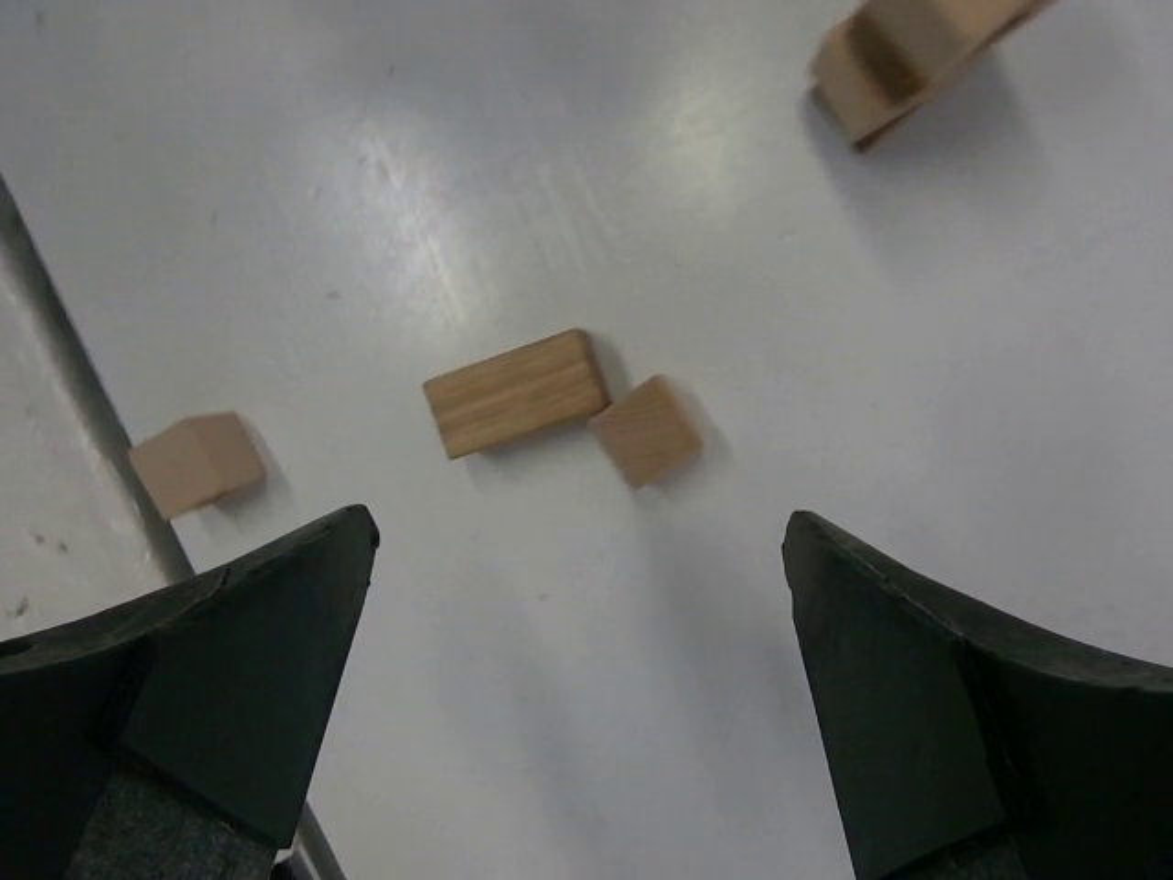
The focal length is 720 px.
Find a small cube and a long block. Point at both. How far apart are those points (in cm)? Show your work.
Small cube: at (644, 429), depth ≈ 25.8 cm
Long block: at (517, 393), depth ≈ 26.0 cm
Offset across the image ≈ 4.7 cm
Depth offset = 26.0 - 25.8 = 0.2 cm
Straight-line distance = sqrt(offset across the image^2 + depth offset^2) = sqrt(4.7^2 + 0.2^2) = 4.7 cm
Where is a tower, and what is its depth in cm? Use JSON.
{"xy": [908, 65], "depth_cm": 20.0}
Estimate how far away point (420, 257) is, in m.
0.29
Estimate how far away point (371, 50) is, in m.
0.28
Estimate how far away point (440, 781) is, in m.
0.31
